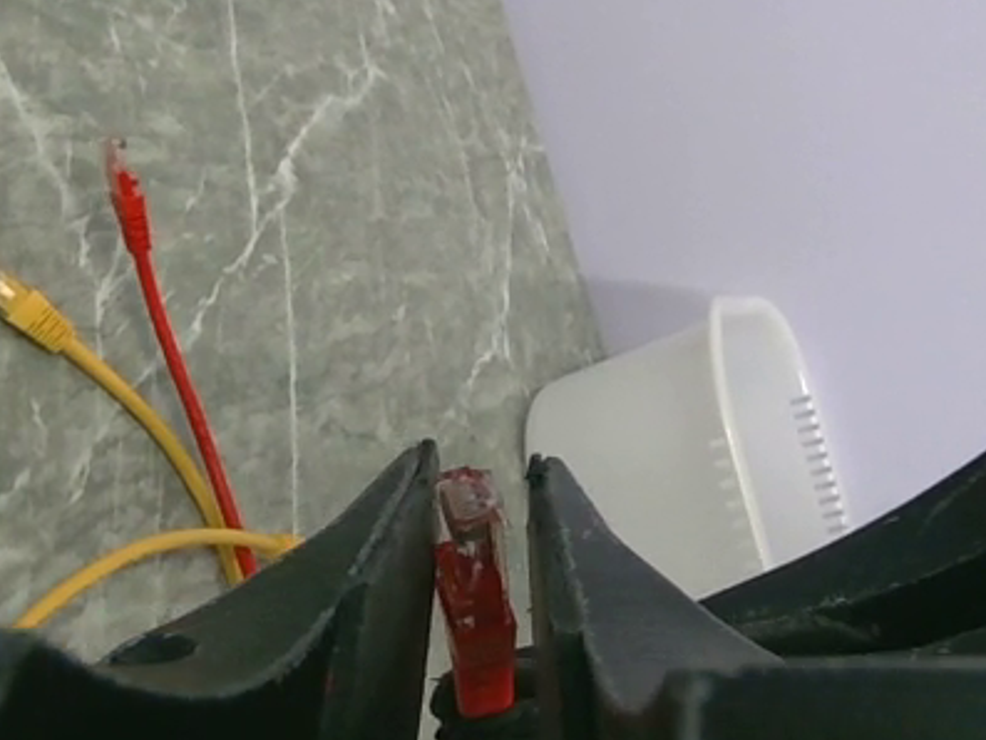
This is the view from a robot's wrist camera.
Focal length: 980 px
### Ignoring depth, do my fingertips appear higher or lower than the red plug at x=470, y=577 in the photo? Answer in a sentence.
The fingertips are higher in the photo.

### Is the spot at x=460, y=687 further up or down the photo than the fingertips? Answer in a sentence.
The spot at x=460, y=687 is further down in the photo.

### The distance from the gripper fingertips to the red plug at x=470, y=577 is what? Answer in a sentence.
The red plug at x=470, y=577 lies roughly 0.019 m from the fingertips.

